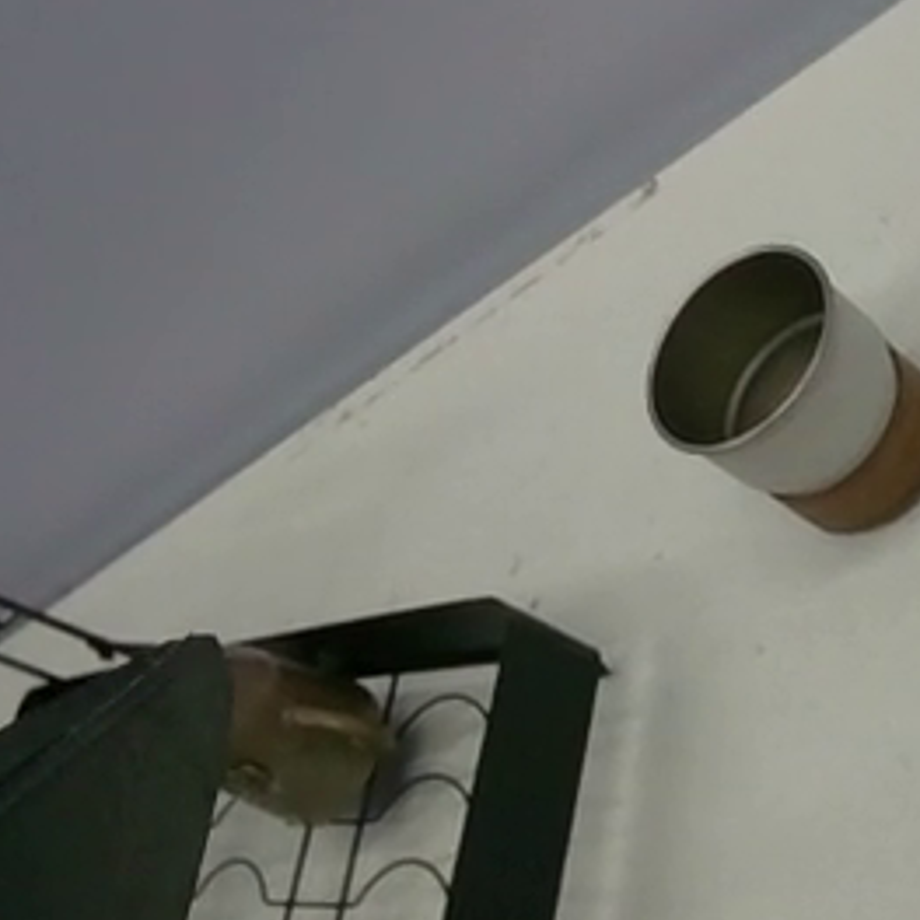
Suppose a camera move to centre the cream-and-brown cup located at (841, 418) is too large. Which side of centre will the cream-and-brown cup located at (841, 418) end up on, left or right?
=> left
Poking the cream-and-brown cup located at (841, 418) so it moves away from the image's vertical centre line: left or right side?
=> left
